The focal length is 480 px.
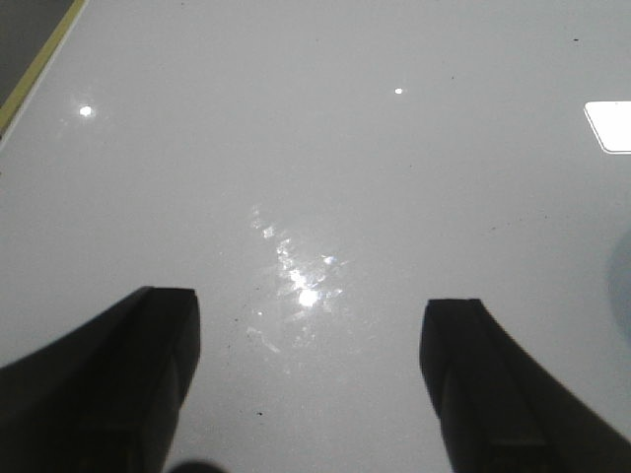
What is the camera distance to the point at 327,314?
359mm

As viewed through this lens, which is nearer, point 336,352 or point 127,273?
point 336,352

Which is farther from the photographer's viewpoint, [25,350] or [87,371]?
[25,350]

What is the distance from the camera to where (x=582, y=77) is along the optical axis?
52.2cm

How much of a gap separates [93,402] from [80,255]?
36.4 centimetres

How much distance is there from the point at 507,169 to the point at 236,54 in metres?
0.34

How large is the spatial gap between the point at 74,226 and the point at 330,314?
9.40 inches

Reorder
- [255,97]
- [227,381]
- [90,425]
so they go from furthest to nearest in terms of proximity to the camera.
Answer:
1. [255,97]
2. [227,381]
3. [90,425]

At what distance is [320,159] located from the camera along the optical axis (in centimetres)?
46.2

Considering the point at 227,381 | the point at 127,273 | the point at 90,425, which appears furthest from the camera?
the point at 127,273

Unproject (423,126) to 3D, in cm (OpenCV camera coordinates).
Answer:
(10.7, -8.8, 48.5)

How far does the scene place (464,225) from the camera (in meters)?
0.41

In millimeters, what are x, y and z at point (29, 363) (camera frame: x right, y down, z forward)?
(-46, 24, 78)

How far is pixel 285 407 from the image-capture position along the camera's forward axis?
1.047 ft

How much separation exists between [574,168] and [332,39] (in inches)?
12.27

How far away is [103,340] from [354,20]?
1.972ft

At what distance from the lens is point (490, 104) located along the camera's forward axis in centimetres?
50.1

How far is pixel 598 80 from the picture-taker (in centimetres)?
51.9

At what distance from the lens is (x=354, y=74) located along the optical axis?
0.55 m

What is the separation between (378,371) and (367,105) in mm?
285

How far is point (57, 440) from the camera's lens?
0.224ft

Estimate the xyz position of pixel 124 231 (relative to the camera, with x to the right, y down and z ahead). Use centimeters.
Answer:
(-16.5, 1.4, 41.7)

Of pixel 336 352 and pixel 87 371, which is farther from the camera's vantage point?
pixel 336 352
